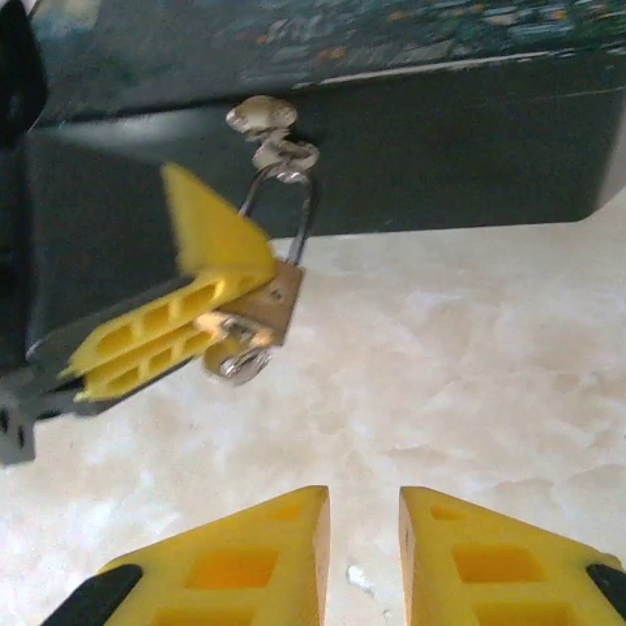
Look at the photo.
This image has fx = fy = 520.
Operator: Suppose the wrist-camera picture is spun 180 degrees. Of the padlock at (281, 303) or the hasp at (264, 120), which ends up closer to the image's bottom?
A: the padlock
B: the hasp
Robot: B: the hasp
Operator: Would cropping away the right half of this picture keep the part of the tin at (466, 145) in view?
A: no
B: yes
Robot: A: no
